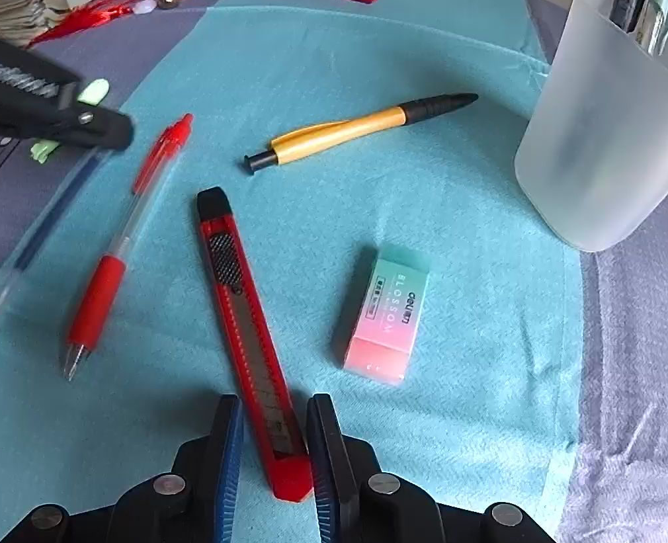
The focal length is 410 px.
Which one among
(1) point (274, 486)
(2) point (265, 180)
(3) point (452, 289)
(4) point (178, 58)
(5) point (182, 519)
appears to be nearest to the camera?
(5) point (182, 519)

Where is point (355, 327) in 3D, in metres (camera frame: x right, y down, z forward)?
(0.007, 0.018, 0.130)

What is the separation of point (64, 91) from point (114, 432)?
0.372 ft

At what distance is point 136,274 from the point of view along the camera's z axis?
148 mm

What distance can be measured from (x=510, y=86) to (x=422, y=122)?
0.078 metres

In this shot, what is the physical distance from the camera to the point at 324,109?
0.198 metres

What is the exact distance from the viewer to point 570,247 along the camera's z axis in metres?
0.164

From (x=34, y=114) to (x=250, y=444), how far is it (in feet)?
0.396

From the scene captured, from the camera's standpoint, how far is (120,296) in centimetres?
14.2

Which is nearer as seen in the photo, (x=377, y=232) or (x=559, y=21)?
(x=377, y=232)

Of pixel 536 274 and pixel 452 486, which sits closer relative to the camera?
pixel 452 486

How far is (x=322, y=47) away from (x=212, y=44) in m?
0.073

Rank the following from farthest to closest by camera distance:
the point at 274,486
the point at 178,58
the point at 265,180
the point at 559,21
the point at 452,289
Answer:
the point at 559,21
the point at 178,58
the point at 265,180
the point at 452,289
the point at 274,486

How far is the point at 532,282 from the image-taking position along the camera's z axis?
0.502 ft

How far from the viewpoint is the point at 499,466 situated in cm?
11.6

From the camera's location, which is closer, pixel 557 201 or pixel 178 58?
pixel 557 201

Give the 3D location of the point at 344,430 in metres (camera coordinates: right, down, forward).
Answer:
(0.004, 0.050, 0.122)

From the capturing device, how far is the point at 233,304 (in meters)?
0.140

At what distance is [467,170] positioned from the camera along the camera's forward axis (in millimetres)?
181

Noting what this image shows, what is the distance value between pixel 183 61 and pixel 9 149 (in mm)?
126

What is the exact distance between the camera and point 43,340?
0.429 feet

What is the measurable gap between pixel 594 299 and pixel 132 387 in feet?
0.613

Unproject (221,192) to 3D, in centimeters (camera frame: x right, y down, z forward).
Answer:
(-4.6, -3.3, 16.2)
